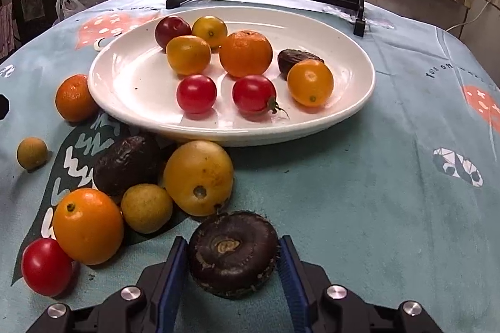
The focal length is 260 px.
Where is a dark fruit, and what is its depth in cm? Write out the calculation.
Position in the image: (231, 249)
Edge pixels: (188, 255), (277, 255)
Apparent size = 277 - 188 = 89 px
Physical size ≈ 3.9 cm
Depth = focal length × physical size / apparent size = 260 × 3.9 / 89 = 11.4 cm
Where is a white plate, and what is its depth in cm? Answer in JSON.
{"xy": [131, 80], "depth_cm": 21.9}
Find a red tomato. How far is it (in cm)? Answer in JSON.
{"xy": [46, 265], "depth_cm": 9.7}
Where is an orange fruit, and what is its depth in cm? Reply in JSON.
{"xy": [87, 219], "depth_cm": 10.3}
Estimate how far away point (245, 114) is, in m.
0.185
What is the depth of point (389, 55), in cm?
27.5
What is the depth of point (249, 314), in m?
0.107
